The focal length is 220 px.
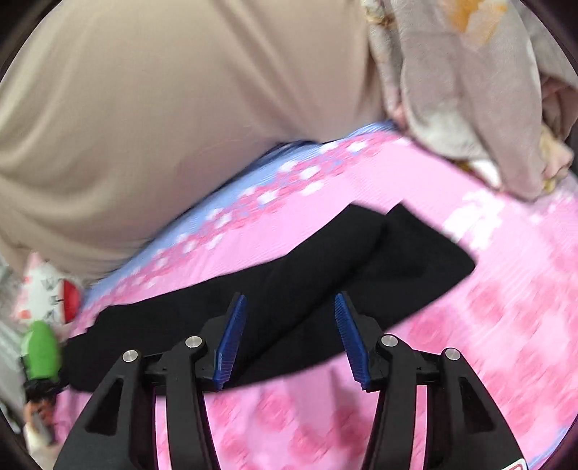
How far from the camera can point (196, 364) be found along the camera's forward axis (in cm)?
6.5

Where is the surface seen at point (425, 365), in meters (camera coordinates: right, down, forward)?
(0.050, 0.045, 0.062)

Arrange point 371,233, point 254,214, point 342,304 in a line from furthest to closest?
point 254,214 > point 371,233 > point 342,304

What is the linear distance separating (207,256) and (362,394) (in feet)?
0.997

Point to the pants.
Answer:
(325, 260)

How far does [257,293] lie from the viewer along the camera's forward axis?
0.237 metres

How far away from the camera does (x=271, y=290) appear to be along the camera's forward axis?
220mm

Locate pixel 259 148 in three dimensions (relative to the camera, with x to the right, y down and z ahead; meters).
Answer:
(-0.065, -0.203, 0.450)

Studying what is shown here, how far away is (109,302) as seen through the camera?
466 mm

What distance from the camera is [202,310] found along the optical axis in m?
0.263

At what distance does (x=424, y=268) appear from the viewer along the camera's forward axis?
166 mm

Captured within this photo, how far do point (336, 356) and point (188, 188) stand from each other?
0.443m

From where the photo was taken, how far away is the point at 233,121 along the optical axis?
36.9cm

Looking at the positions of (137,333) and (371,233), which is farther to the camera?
(137,333)

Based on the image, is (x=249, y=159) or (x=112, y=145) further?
(x=249, y=159)

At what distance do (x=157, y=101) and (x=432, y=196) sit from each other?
45.2 centimetres

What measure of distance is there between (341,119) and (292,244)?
0.285 m

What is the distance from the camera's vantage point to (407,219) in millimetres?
204
